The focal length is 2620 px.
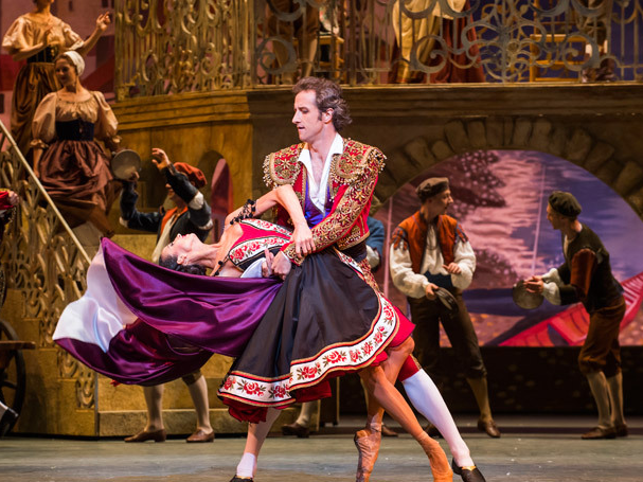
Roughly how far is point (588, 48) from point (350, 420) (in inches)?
142

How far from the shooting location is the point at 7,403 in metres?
18.5

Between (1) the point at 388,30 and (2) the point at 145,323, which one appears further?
(1) the point at 388,30

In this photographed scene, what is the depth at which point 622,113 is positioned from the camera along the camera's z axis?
19.7 metres

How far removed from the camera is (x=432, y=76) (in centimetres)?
2065

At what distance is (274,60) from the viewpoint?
2143 cm

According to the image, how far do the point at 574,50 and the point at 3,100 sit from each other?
26.1 feet

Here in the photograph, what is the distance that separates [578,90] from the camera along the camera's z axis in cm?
1967

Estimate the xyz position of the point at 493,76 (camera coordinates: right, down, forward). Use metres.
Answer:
(1.33, -1.27, 20.28)

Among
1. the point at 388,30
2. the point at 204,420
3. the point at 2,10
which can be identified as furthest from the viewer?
the point at 2,10

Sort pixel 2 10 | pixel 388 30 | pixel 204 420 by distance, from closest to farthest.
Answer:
pixel 204 420 < pixel 388 30 < pixel 2 10

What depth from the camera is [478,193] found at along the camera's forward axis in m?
23.6

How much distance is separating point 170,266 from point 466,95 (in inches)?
290

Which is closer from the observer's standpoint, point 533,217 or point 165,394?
point 165,394

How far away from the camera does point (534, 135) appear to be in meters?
19.8

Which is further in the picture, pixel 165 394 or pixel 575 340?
pixel 575 340

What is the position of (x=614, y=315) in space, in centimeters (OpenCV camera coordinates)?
(204, 51, 1820)

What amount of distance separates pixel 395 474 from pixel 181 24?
8.88 metres

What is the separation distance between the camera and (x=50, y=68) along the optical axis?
71.5 feet

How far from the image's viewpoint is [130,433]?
17.5 m

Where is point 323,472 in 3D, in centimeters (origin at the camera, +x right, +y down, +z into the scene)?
(1, 116, 1308)

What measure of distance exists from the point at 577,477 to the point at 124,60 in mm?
10790

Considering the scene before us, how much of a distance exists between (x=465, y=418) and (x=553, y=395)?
55.5 inches
